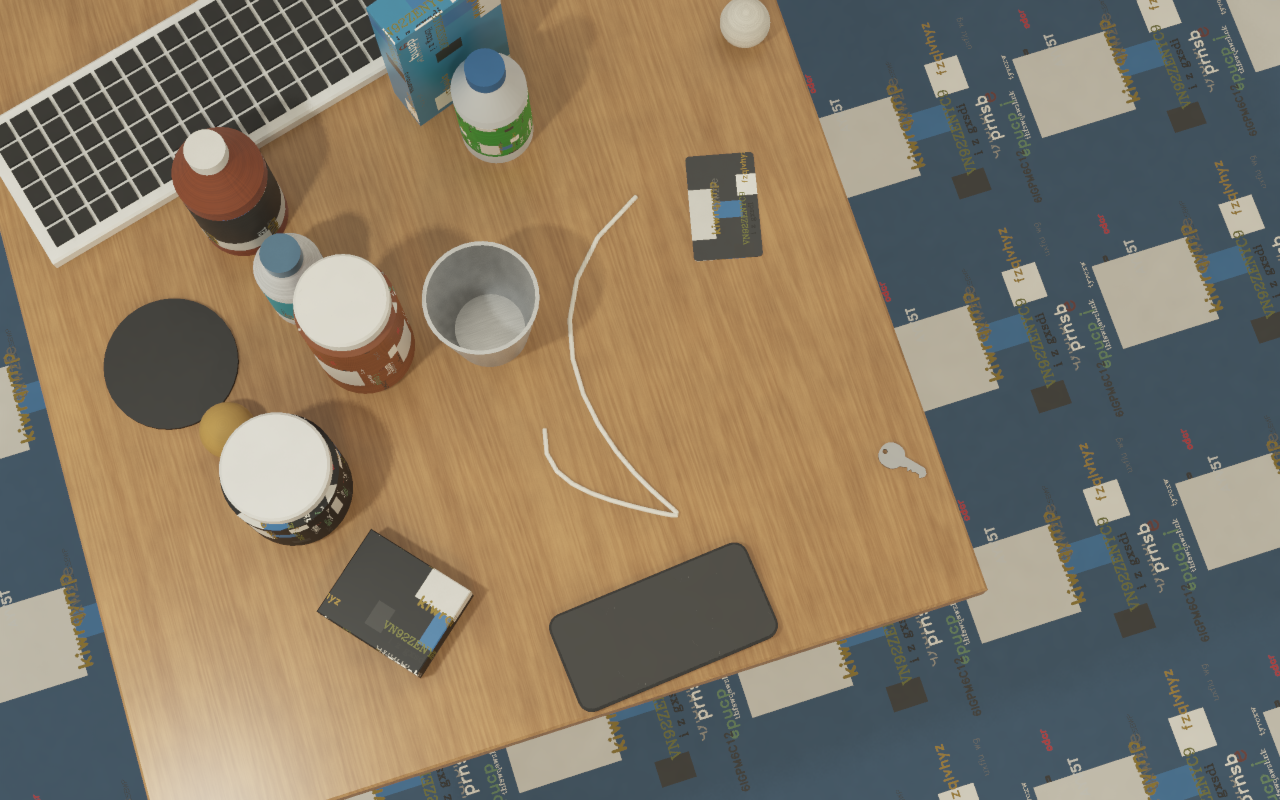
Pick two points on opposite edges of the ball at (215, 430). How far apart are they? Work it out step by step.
Actual size ≈ 4.0 cm
Opposite edges: (203, 445), (238, 404)
Size in the image = √((238 - 203)² + (445 - 404)²) = 54 px
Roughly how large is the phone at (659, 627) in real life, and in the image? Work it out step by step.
Actual size ≈ 15.8 cm
Opposite edges: (564, 667), (761, 586)
Size in the image = √((761 - 564)² + (667 - 586)²) = 213 px
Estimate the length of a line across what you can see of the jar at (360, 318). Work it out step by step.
Actual size ≈ 7.3 cm
Opposite edges: (312, 351), (396, 295)
Size in the image = √((396 - 312)² + (351 - 295)²) = 101 px
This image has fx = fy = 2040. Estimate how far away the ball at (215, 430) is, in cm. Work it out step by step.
Depth = focal length · actual size / size in the image = 2040 · 4.0 / 54 = 151.1 cm
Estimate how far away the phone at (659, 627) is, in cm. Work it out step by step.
Depth = focal length · actual size / size in the image = 2040 · 15.8 / 213 = 151.3 cm
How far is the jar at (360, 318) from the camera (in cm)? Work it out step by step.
Depth = focal length · actual size / size in the image = 2040 · 7.3 / 101 = 147.4 cm
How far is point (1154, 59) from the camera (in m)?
2.585
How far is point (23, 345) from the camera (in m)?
2.512
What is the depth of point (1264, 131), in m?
2.563
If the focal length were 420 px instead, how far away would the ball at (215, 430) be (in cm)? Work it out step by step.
Depth = focal length · actual size / size in the image = 420 · 4.0 / 54 = 31.1 cm
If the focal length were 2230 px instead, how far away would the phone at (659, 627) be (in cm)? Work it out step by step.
Depth = focal length · actual size / size in the image = 2230 · 15.8 / 213 = 165.4 cm
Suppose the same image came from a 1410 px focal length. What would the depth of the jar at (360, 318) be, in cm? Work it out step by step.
Depth = focal length · actual size / size in the image = 1410 · 7.3 / 101 = 101.9 cm
